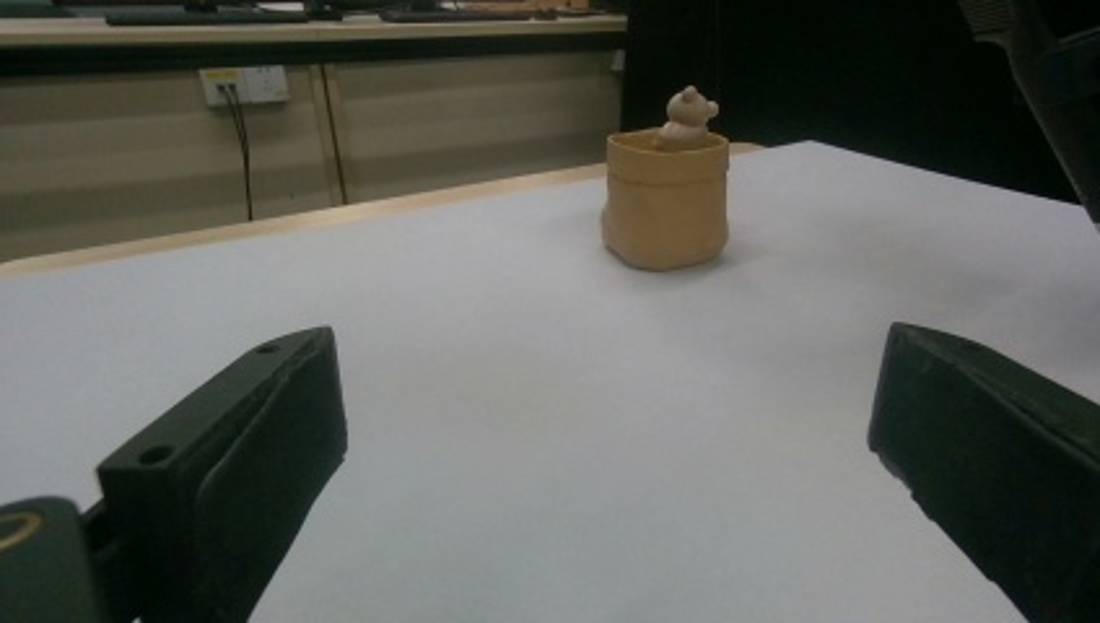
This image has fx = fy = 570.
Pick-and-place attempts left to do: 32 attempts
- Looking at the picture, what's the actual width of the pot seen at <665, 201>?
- 7.4cm
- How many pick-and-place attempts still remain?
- 32 attempts
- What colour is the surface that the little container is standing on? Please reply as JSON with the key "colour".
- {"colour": "white"}
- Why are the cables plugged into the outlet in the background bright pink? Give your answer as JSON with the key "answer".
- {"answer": "The cables aren't bright pink; they are dark, close to black."}
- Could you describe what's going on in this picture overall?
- A pair of dark gripper fingers reaches in from the lower left and right over a broad, pale tabletop. Farther back stands a tan container with a small animal-like figure poking out of the top. Behind it are a beige panelled wall or partition with a power outlet, and a dark area to the right.
